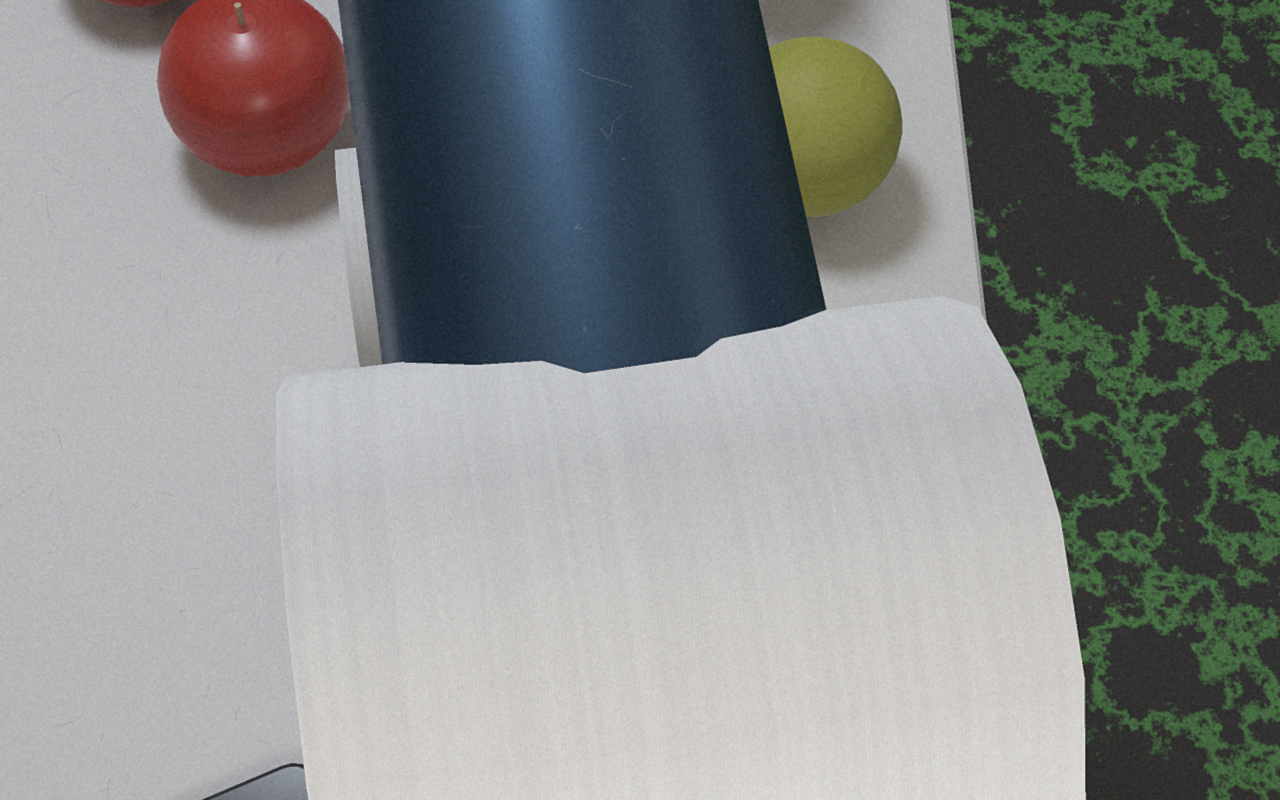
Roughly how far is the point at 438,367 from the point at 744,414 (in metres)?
0.046

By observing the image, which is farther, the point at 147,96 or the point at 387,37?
the point at 147,96

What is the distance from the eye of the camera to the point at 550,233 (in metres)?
0.281

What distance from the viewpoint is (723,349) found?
0.275m

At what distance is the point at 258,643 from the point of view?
0.724 meters

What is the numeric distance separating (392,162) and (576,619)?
3.41 inches

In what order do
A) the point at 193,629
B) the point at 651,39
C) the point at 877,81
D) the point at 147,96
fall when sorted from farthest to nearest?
the point at 147,96
the point at 877,81
the point at 193,629
the point at 651,39

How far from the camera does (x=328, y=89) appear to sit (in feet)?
2.586

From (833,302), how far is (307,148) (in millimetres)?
213

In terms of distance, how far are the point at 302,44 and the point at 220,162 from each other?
57 millimetres

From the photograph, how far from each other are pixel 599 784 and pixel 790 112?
0.544 meters

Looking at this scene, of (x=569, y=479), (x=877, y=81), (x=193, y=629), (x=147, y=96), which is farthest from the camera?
(x=147, y=96)

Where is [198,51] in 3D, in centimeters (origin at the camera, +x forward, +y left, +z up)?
(77.5, 16.7, 13.2)

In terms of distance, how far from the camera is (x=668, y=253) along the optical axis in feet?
0.919

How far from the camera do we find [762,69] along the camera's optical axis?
0.311m

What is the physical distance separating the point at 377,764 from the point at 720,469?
0.056 meters

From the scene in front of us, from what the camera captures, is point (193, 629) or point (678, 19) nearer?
point (678, 19)

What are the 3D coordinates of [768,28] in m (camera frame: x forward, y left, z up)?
(0.870, -0.055, 0.158)

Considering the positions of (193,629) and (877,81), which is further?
(877,81)

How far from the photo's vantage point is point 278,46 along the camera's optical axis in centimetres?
77.6

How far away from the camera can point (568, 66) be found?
0.291 meters

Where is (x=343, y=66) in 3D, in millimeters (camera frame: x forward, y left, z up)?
(799, 116, 130)

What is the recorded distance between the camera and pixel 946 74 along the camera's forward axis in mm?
859
